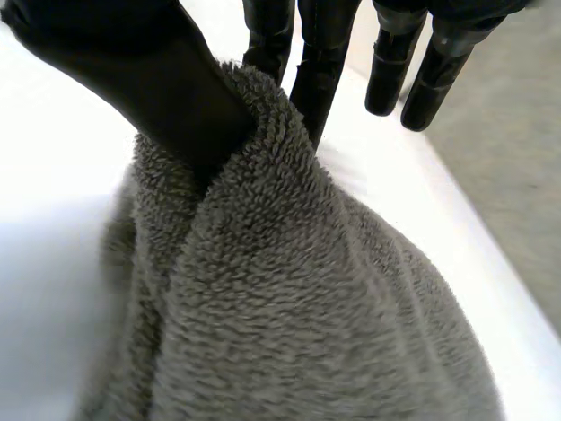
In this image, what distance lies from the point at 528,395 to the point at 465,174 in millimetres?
431

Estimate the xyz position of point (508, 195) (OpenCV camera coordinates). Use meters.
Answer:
(0.412, -0.028, 0.637)

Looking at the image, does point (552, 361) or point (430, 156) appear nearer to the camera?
point (552, 361)

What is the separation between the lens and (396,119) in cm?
71.0

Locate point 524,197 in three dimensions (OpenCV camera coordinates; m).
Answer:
(0.427, -0.023, 0.616)

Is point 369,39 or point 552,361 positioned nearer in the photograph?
point 552,361

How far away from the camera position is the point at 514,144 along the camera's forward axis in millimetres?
645

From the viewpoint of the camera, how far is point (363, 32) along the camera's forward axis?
69.6 centimetres

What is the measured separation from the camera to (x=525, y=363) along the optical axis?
42.7cm

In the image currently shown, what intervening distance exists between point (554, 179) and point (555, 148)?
0.054 meters

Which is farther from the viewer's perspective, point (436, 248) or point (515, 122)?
point (515, 122)

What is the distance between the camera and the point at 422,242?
1.476ft

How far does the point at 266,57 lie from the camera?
0.142 metres

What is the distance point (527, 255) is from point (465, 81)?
1.252ft

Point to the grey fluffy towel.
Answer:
(290, 307)

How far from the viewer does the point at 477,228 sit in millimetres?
619

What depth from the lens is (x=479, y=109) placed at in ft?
2.326

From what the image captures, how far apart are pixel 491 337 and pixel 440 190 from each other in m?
0.273
